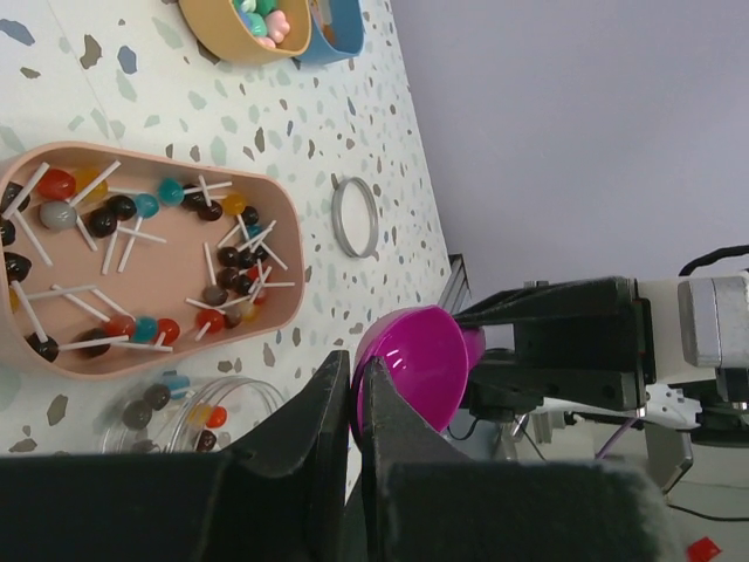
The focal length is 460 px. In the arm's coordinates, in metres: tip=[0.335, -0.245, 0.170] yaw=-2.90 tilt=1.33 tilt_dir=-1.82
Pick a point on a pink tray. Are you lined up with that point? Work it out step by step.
Pink tray: at (165, 274)
Where the gripper would land if lowered straight down: (87, 361)
Gap right in the picture ≈ 0.047 m
Gap up in the picture ≈ 0.051 m
Picture right, in the arm's axes = (cos(yaw), sin(yaw)) = (cos(-2.90), sin(-2.90)) = (-0.971, -0.239)
Picture up, in the arm's axes = (-sin(yaw), cos(yaw)) = (0.239, -0.971)
Move = gap right × picture right + gap up × picture up = 0.047 × (-0.971, -0.239) + 0.051 × (0.239, -0.971) = (-0.033, -0.061) m
Goal = tip + move = (0.335, -0.245) + (-0.033, -0.061) = (0.302, -0.306) m
Length of the move = √((-0.033)² + (-0.061)²) = 0.069 m
Lined up (within 0.02 m)? 0.069 ≥ 0.02, so no
